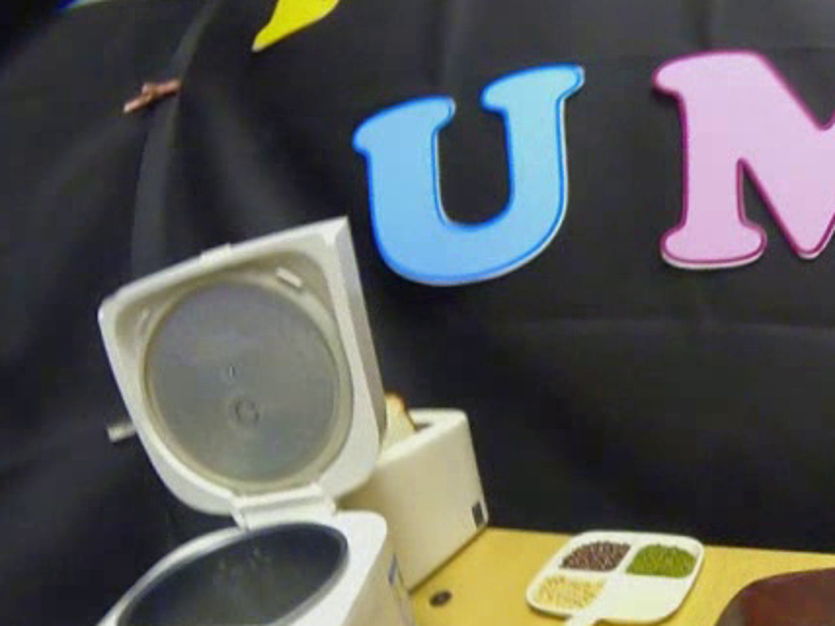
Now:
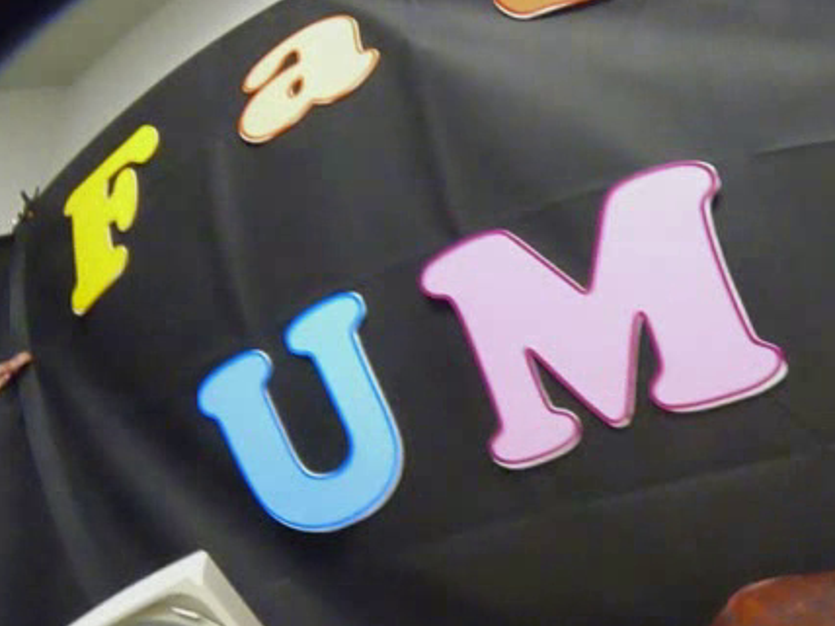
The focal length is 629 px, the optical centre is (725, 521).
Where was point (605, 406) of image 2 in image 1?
[800, 235]
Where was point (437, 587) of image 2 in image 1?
[533, 374]
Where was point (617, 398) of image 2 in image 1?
[815, 231]
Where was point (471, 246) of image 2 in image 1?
[718, 58]
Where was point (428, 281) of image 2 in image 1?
[661, 75]
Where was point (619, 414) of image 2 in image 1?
[811, 246]
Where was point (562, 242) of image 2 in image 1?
[813, 82]
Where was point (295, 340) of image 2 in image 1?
[492, 95]
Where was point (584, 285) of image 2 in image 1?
[823, 122]
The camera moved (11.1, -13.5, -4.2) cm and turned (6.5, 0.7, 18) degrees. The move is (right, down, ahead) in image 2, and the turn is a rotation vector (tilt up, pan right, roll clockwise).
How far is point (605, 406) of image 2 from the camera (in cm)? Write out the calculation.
Same point in image 1: (800, 235)
Lens distortion: too large to triangulate
Estimated depth ≈ 69.6 cm
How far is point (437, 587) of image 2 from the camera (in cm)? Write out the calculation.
Same point in image 1: (533, 374)
Lens distortion: too large to triangulate
Estimated depth ≈ 79.6 cm
